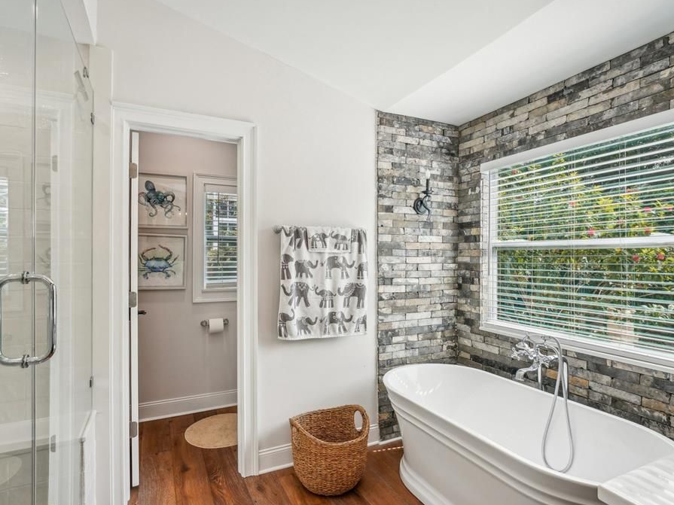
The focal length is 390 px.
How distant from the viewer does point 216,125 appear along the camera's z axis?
230cm

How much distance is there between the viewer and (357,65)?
2393mm

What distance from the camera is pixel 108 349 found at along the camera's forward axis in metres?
2.04

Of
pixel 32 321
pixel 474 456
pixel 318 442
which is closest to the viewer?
pixel 32 321

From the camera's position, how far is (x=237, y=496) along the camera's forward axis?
2219 mm

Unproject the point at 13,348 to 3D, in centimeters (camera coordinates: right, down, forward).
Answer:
(-83, 25, 98)

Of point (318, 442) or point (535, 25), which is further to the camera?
point (318, 442)

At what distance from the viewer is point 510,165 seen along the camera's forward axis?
2806mm

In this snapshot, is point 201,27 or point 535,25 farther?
point 201,27

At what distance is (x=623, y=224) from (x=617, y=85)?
2.44 ft

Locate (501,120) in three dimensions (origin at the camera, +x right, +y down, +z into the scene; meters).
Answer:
(1.17, -0.94, 2.82)

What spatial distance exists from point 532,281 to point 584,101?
44.5 inches

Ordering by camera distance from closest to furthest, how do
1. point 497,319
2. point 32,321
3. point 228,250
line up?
point 32,321 → point 497,319 → point 228,250

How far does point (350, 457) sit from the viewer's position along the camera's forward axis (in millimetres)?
2221

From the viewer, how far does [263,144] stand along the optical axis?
2.45 metres

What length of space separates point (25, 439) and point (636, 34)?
9.53 feet

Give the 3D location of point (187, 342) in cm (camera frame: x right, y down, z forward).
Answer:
(-127, 76, 327)

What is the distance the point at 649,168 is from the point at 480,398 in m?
1.63

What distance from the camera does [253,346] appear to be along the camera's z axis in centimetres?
242

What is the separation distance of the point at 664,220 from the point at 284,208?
2.03 m

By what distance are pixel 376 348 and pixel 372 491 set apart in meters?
0.90

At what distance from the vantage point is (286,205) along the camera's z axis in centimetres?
252
